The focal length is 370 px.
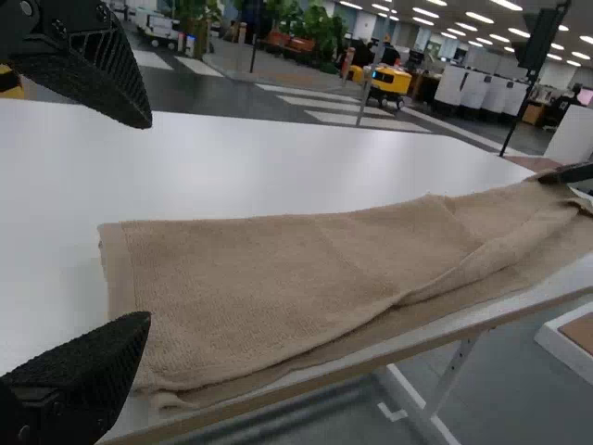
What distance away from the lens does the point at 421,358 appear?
1.39 metres

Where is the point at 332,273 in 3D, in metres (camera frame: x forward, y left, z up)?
(0.319, -0.032, -0.048)

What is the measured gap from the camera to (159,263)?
0.856 ft

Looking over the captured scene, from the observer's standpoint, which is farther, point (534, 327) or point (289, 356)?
point (534, 327)

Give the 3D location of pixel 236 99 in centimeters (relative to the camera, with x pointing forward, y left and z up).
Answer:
(506.0, 82.3, 166.2)

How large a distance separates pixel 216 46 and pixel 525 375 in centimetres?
861.5

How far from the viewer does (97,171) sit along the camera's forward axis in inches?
16.25

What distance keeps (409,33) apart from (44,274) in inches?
346.82

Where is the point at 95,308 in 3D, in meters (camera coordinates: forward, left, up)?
(0.238, 0.132, -0.059)

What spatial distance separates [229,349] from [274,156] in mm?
406

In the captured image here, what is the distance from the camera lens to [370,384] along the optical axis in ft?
4.03

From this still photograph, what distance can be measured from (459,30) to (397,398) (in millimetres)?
8393

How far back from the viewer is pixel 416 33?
7.64 metres

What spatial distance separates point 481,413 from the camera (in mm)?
1222

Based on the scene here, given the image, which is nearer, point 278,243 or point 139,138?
point 278,243

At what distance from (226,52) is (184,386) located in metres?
9.00

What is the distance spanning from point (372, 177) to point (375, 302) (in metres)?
0.34

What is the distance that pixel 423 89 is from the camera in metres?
8.05

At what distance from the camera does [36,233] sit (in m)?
0.29

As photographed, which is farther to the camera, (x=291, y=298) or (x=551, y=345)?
(x=551, y=345)

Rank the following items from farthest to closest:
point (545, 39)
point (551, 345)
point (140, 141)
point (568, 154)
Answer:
point (568, 154), point (545, 39), point (551, 345), point (140, 141)

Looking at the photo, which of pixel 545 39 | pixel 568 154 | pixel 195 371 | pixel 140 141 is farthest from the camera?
pixel 568 154

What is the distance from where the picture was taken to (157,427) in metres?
0.18
